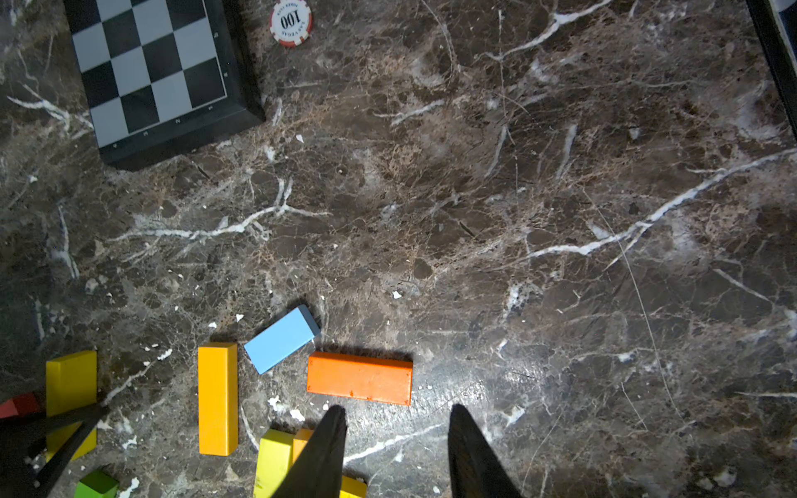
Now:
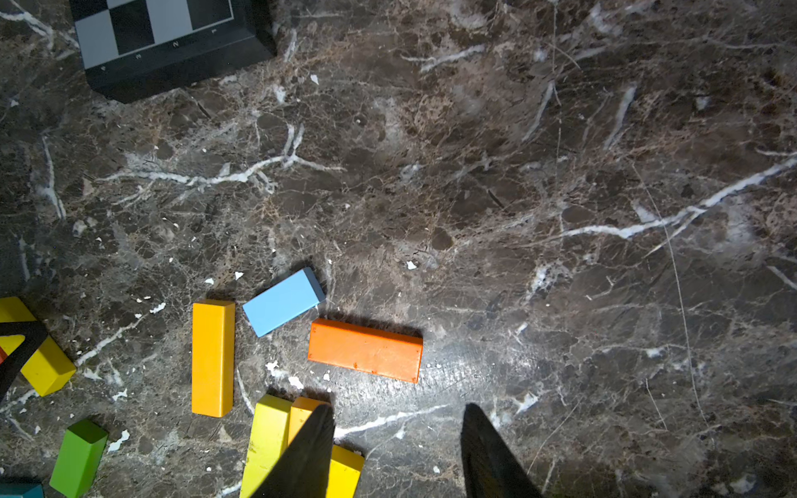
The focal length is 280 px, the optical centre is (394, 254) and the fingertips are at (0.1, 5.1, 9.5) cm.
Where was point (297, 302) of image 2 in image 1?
[294, 338]
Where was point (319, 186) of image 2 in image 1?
[309, 230]
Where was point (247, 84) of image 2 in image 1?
[241, 146]
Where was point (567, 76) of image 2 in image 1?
[518, 120]
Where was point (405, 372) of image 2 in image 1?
[398, 395]
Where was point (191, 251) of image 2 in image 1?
[194, 298]
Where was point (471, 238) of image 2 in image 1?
[449, 266]
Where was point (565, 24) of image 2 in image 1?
[511, 77]
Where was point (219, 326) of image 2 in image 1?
[223, 367]
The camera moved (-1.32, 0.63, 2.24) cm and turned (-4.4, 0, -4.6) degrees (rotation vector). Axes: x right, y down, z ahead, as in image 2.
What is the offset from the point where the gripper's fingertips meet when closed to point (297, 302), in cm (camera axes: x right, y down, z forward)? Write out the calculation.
In image 1: (294, 338)
Lens distortion: small
With the camera's turn undone = (294, 338) rotated by (4.4, 0, 4.6) degrees = (290, 307)
Parallax in x = 290 − 297 = -7 px, too small to triangulate
Depth by eye ≈ 22.1 cm
Right of the camera ≈ -7.7 cm
Down from the camera ≈ 3.6 cm
Offset = (right, down, depth) − fingertips = (-7.7, 3.6, 22.1) − (0.1, 5.1, 9.5) = (-7.8, -1.5, 12.6) cm
Is that point where the fingertips would close? no
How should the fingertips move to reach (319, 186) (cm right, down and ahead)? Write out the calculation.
In image 1: (309, 230)
Lens distortion: small, but non-square pixels can throw off triangulation
Depth by eye ≈ 22.6 cm
Right of the camera ≈ -6.0 cm
Down from the camera ≈ -5.1 cm
Offset = (right, down, depth) − fingertips = (-6.0, -5.1, 22.6) − (0.1, 5.1, 9.5) = (-6.1, -10.2, 13.1) cm
Is that point where the fingertips would close? no
